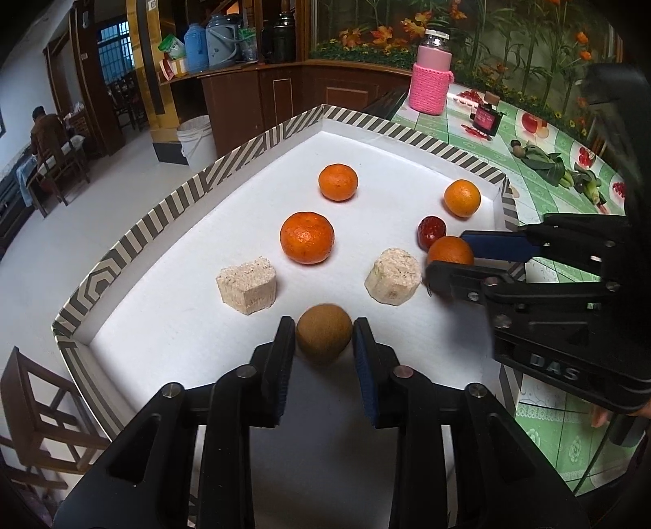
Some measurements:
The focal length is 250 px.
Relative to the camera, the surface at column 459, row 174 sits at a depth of 0.228 m.
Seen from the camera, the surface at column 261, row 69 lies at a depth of 0.977 m.
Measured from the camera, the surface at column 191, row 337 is 0.122 m away.
